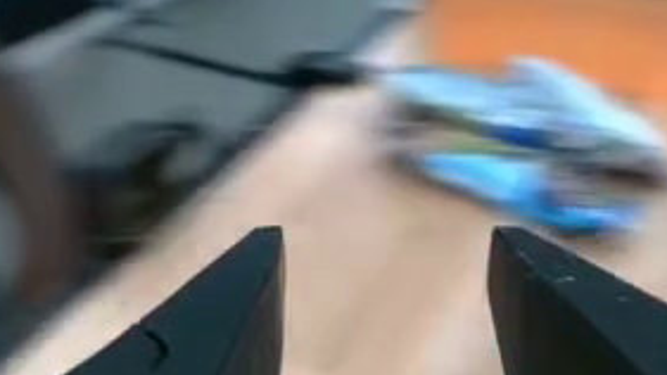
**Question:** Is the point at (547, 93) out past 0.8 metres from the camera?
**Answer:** no

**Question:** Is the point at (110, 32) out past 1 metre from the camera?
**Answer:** yes

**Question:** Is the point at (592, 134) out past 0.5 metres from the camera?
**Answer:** no

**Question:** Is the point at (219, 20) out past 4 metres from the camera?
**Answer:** no

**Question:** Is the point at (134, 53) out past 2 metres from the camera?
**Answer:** yes

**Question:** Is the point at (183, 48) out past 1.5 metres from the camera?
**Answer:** yes

